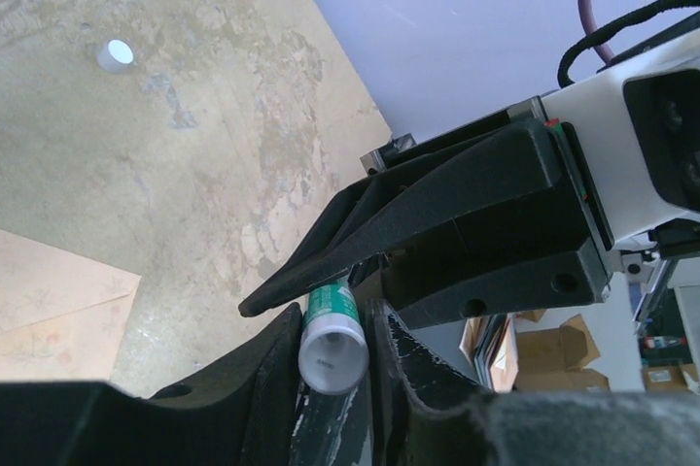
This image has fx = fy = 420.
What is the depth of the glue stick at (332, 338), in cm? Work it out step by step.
True span ≈ 1.7 cm
Edge pixels: (299, 346), (363, 331)
Span in pixels = √((363 − 299)² + (346 − 331)²) = 66 px
Distance = focal length × true span ÷ span in pixels = 420 × 1.7 ÷ 66 = 10.8 cm
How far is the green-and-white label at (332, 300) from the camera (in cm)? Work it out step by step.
True span ≈ 1.5 cm
Edge pixels: (310, 302), (353, 299)
Span in pixels = √((353 − 310)² + (302 − 299)²) = 43 px
Distance = focal length × true span ÷ span in pixels = 420 × 1.5 ÷ 43 = 14.7 cm
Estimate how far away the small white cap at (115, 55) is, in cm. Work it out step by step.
True span ≈ 2.8 cm
Edge pixels: (105, 70), (126, 43)
Span in pixels = √((126 − 105)² + (70 − 43)²) = 34 px
Distance = focal length × true span ÷ span in pixels = 420 × 2.8 ÷ 34 = 34.6 cm
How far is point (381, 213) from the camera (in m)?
0.148
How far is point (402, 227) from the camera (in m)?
0.148
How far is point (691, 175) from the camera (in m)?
0.117
